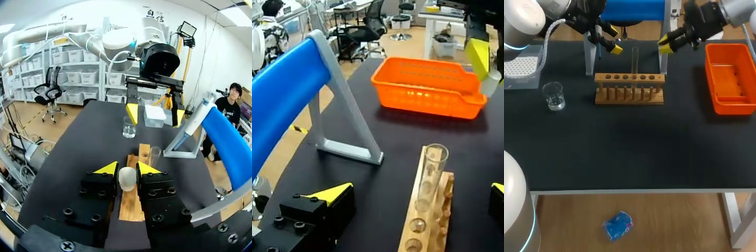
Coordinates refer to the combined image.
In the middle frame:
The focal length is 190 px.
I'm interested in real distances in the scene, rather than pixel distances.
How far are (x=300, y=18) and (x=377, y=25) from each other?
8.008ft

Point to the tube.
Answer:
(431,169)

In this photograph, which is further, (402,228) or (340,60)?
(340,60)

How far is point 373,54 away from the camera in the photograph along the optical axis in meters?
2.47

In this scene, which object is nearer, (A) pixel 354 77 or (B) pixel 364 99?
(B) pixel 364 99

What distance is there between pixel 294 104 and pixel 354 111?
4.82 inches

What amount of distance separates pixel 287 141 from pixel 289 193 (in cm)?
136.8

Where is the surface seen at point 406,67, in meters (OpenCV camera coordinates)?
(0.083, -0.179, 0.553)

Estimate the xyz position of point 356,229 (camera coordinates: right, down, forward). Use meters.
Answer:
(-0.048, 0.184, 0.302)

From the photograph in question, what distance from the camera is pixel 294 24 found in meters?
4.03

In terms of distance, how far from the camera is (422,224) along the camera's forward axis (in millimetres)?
220

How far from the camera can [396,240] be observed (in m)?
0.28

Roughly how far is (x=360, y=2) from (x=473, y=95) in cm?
232.0

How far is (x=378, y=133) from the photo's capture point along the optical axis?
455 mm

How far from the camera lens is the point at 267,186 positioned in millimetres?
1231

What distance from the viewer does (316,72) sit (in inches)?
9.49

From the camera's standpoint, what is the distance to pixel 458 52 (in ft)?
8.15

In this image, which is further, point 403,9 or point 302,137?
point 403,9
